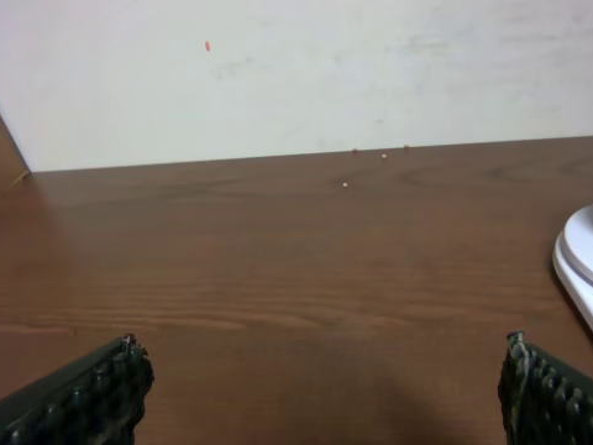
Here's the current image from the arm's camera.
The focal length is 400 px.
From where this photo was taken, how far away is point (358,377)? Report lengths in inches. 10.9
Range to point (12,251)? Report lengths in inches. 19.2
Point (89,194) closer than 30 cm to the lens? No.
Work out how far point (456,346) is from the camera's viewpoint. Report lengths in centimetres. 28.5
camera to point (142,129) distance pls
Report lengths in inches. 24.9
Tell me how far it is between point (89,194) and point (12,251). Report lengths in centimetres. 13.5
